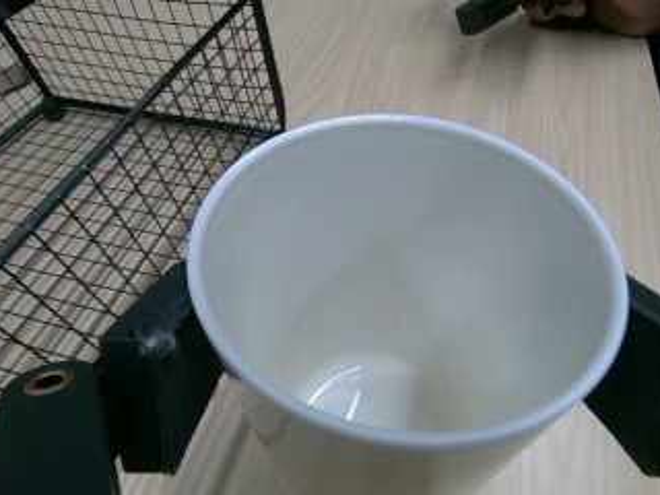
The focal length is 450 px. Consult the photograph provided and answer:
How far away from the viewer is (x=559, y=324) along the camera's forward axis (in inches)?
2.96

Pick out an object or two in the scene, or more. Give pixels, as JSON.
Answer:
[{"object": "cup", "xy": [407, 300]}]

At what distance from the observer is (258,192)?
0.272 ft

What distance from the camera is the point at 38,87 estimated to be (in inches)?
13.74

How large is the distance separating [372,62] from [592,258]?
33.8cm

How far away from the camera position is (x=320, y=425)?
0.161 feet

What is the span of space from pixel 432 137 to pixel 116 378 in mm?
68

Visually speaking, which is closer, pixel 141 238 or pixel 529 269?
pixel 529 269

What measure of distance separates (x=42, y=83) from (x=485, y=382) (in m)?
0.39

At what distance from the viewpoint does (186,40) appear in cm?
41.7

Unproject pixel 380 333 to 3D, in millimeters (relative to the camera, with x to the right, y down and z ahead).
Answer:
(16, 27, 142)

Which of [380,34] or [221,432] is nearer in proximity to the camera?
[221,432]

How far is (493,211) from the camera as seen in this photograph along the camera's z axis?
8.7cm

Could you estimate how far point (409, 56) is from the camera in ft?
1.22

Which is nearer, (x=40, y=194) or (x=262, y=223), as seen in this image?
(x=262, y=223)

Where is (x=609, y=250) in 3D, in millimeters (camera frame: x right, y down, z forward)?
(43, 0, 66)

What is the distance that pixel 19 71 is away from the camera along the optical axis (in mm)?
407
